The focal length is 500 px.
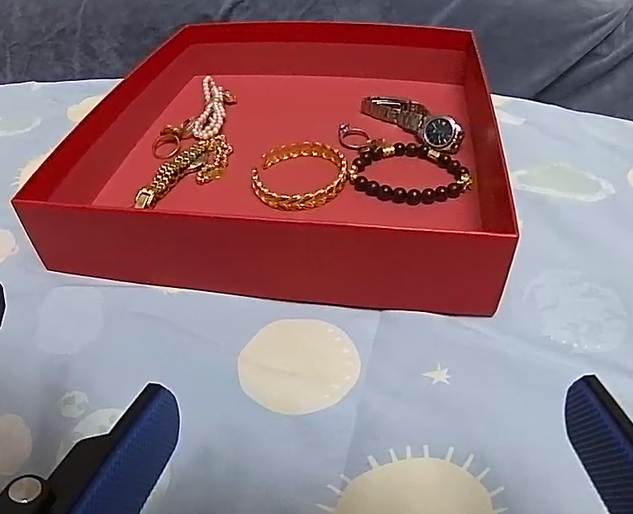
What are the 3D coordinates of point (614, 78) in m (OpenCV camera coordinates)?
(0.493, -0.298, 0.675)

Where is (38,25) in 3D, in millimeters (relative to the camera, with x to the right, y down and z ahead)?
(-626, -495, 874)

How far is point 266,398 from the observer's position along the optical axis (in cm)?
19.3

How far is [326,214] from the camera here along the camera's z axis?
27.0cm

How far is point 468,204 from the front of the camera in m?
0.27

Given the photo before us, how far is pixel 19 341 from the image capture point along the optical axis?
0.705 feet

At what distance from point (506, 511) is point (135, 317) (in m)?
0.18

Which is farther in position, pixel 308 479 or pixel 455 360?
pixel 455 360

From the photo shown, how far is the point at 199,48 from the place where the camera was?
389 millimetres

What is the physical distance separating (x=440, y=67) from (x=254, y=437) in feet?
1.03

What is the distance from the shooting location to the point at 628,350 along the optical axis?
0.19 m

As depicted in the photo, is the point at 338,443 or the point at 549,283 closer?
the point at 338,443

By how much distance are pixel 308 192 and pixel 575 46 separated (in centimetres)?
65.1

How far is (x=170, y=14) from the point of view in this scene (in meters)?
0.82

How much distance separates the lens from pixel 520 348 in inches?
7.86

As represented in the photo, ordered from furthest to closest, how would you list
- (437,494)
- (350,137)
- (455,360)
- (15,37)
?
(15,37) > (350,137) > (455,360) > (437,494)

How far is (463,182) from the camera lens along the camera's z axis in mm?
272

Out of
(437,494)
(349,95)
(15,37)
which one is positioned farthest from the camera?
(15,37)

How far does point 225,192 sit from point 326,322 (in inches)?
4.48

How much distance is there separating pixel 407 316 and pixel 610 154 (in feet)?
0.71

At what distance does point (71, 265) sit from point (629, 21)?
0.86m

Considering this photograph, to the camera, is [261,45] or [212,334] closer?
[212,334]

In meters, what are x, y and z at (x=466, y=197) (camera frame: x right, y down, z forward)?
(0.085, -0.034, 0.270)
